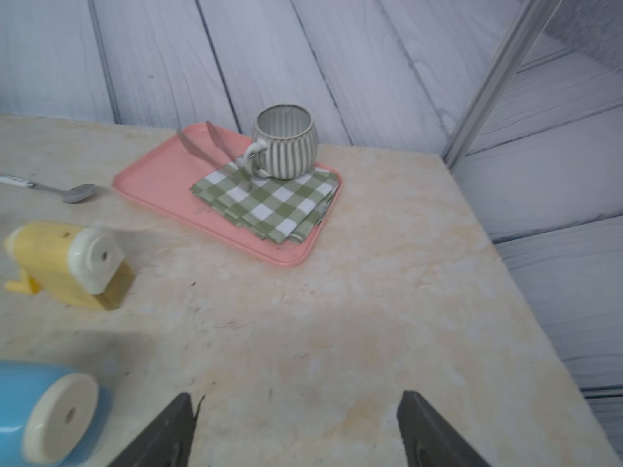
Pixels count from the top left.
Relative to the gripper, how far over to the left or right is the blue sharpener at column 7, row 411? 179 millimeters left.
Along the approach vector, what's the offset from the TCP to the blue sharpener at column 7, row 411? 35 millimeters.
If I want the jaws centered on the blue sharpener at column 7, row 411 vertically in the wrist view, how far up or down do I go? 69 millimeters down.
